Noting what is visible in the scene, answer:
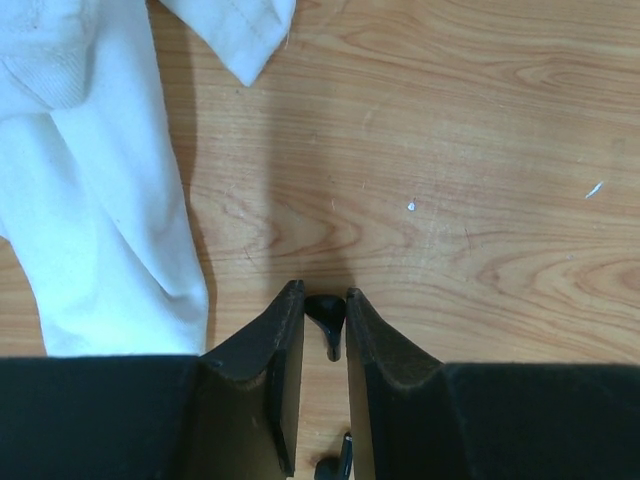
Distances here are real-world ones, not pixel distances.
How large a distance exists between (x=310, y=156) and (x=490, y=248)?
0.07 m

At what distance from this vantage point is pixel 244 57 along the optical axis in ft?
0.35

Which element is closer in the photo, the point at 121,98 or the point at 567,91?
the point at 121,98

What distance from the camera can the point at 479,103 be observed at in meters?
0.12

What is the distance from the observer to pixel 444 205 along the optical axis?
138mm

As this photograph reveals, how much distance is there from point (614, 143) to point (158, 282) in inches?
6.28

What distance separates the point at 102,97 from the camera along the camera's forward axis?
3.85 inches

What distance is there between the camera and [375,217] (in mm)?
139

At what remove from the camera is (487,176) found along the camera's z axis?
133 mm

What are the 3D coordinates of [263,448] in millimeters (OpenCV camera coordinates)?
(-10, 33, 62)

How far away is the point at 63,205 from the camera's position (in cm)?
11.9

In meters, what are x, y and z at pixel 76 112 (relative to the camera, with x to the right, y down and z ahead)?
(-0.065, -0.034, 0.100)

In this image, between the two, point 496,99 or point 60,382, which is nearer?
point 60,382

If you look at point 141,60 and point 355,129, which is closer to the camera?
point 141,60

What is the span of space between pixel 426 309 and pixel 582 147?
7.9 centimetres

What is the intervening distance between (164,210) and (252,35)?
0.06 meters

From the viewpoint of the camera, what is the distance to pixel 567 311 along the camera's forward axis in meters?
0.16
